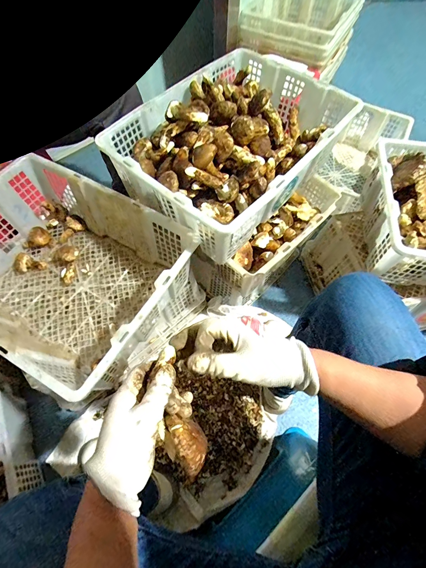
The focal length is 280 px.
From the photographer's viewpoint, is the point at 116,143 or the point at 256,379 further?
the point at 116,143

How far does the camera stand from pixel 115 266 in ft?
2.293

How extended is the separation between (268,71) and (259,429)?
3.028 feet

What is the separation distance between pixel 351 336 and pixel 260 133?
1.533ft

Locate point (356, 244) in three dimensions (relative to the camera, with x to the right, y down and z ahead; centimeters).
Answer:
(38.8, -10.8, 76.6)

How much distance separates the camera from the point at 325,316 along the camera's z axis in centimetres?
40.3

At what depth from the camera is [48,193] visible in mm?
745

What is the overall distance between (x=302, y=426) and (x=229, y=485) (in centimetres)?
23.9

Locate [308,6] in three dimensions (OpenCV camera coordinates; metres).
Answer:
(0.468, -1.360, 1.386)

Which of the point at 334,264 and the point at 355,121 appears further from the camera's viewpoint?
the point at 355,121

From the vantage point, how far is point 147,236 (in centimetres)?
62.9

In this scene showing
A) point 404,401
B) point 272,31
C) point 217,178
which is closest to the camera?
point 404,401

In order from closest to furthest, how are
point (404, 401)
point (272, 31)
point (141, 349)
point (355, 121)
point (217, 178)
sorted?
point (404, 401) → point (217, 178) → point (141, 349) → point (272, 31) → point (355, 121)

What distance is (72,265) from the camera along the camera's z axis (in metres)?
0.691

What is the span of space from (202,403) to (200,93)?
73.8cm

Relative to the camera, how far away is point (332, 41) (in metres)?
1.044

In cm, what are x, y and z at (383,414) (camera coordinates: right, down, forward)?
(17.6, 13.4, 29.0)

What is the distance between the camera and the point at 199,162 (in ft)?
1.779

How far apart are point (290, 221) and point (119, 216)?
16.53 inches

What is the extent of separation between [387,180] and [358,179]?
2.053 feet

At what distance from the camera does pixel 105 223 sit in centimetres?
69.6

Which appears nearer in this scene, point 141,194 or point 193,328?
point 193,328

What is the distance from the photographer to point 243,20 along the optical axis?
1139 millimetres
